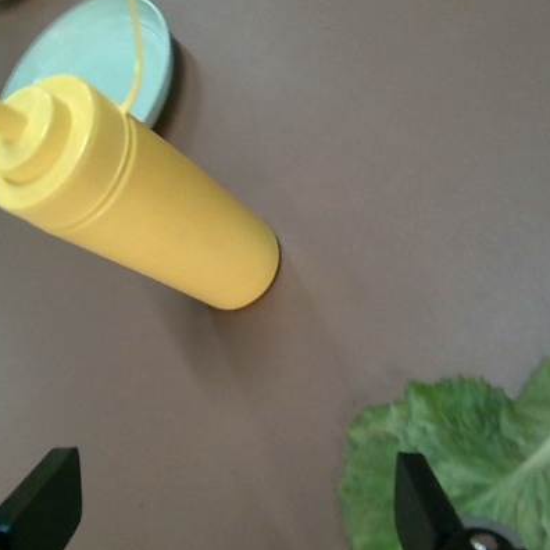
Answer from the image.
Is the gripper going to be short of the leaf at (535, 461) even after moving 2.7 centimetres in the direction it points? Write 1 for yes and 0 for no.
1
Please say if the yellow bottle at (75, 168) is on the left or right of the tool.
Left for the yellow bottle at (75, 168).
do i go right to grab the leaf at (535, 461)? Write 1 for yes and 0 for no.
1
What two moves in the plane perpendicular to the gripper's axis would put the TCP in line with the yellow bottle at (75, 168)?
The gripper should go 0.064 metres left and 0.092 metres up.
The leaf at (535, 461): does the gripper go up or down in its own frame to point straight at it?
For pointing at the leaf at (535, 461), the required vertical shift in the end effector's frame is down.
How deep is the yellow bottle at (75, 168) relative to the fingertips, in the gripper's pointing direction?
About 0.047 metres, forward only.
